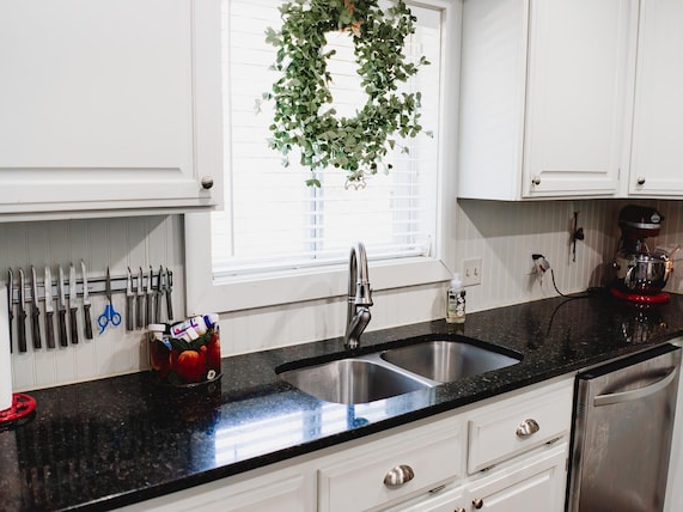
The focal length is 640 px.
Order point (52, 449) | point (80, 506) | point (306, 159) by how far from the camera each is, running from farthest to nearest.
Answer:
point (306, 159)
point (52, 449)
point (80, 506)

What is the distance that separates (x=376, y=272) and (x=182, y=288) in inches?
26.4

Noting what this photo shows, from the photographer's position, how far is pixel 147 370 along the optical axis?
5.66 feet

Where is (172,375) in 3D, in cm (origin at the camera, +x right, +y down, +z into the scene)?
(-42, 30, 159)

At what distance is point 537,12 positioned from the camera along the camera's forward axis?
2.03m

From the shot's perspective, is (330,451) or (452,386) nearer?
(330,451)

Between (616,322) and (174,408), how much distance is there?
1.65 m

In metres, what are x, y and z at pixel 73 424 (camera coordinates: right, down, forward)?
(-0.58, 0.37, 1.38)

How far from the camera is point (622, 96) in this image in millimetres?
2335

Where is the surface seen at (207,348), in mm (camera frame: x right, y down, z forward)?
(-343, 237, 1627)

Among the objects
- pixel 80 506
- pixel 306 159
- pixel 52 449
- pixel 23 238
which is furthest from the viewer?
pixel 306 159

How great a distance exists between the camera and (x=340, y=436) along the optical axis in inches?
53.4

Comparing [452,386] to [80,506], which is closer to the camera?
[80,506]

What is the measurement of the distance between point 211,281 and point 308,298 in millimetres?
341

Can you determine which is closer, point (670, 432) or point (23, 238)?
point (23, 238)

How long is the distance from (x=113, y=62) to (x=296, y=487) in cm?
95

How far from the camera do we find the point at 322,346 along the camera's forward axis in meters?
1.99

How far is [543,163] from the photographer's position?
83.9 inches

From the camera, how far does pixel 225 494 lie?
4.07 feet

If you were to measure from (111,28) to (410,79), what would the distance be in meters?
1.19

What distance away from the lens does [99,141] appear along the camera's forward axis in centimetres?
128

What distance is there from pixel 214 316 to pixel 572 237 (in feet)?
5.72

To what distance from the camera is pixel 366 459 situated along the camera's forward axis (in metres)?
1.44
